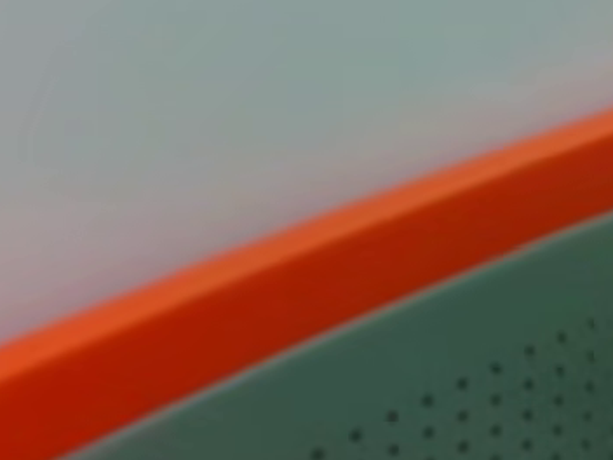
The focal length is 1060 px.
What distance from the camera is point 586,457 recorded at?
28.8 cm

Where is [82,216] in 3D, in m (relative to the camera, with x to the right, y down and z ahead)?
(-0.041, -0.002, 0.198)

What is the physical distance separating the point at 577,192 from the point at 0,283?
0.128 metres

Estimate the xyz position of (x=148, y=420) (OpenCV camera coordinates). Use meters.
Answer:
(-0.030, 0.037, 0.208)

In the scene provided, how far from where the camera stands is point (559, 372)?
26.8 centimetres

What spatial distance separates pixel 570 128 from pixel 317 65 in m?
0.071

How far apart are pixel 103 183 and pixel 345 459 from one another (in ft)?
0.285

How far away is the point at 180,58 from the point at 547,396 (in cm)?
13.4

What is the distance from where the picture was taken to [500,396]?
0.848 feet

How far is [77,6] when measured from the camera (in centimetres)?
18.0

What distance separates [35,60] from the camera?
181 mm

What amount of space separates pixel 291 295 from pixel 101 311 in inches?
1.46

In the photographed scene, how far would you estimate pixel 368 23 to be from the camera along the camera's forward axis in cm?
20.8

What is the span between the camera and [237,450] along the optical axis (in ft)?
0.729

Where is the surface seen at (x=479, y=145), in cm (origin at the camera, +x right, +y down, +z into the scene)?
(3.9, -1.9, 23.6)

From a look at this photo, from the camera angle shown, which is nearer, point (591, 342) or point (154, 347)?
point (154, 347)

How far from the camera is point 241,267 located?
0.677 feet

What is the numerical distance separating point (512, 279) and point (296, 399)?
0.191 ft

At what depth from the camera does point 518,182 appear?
0.764ft

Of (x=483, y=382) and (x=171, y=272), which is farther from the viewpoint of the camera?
(x=483, y=382)

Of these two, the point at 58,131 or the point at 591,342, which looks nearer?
the point at 58,131
